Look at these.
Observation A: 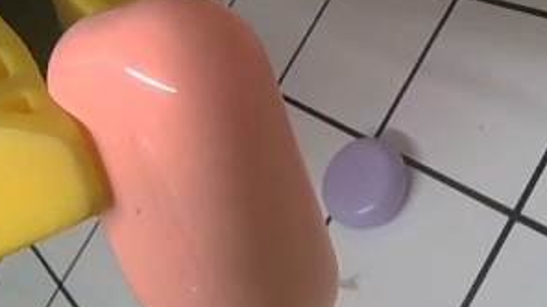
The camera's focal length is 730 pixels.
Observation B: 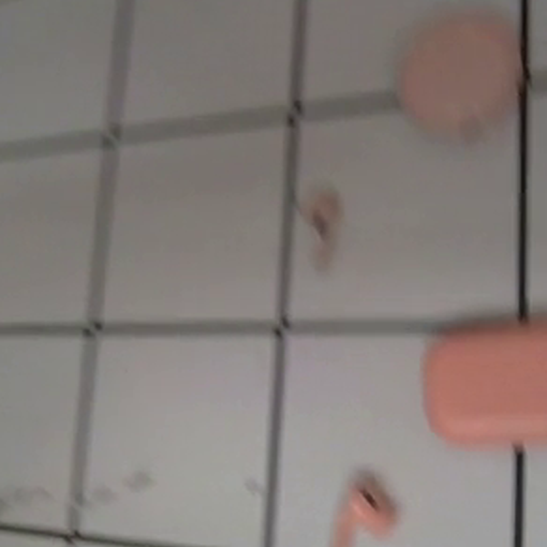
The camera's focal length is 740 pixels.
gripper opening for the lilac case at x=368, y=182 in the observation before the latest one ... 48 millimetres
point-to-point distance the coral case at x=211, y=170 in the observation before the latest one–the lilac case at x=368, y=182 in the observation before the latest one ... 282 millimetres
